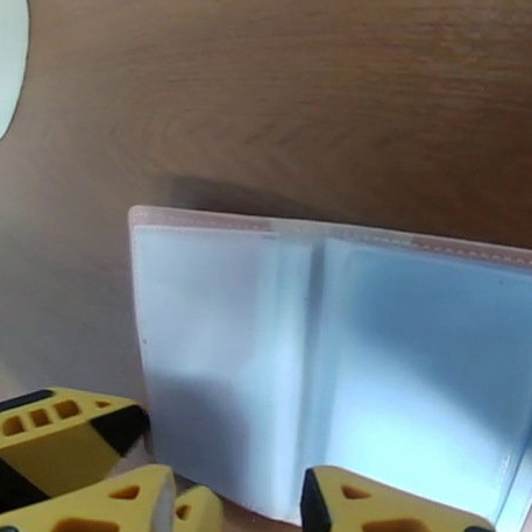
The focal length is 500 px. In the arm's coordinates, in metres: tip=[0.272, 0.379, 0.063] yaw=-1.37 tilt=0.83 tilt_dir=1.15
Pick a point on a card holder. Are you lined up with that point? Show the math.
Card holder: pixel (304, 343)
Going straight down, the gripper lands at: (379, 401)
Gap right in the picture ≈ -0.024 m
Gap up in the picture ≈ 0.013 m
Picture right, in the arm's axes = (cos(yaw), sin(yaw)) = (cos(-1.37), sin(-1.37)) = (0.199, -0.980)
Picture up, in the arm's axes = (-sin(yaw), cos(yaw)) = (0.980, 0.199)
Move = gap right × picture right + gap up × picture up = -0.024 × (0.199, -0.980) + 0.013 × (0.980, 0.199) = (0.008, 0.026) m
Goal = tip + move = (0.272, 0.379) + (0.008, 0.026) = (0.280, 0.405) m
Length of the move = √(0.008² + 0.026²) = 0.027 m
Lined up (within 0.02 m)? 0.027 ≥ 0.02, so no
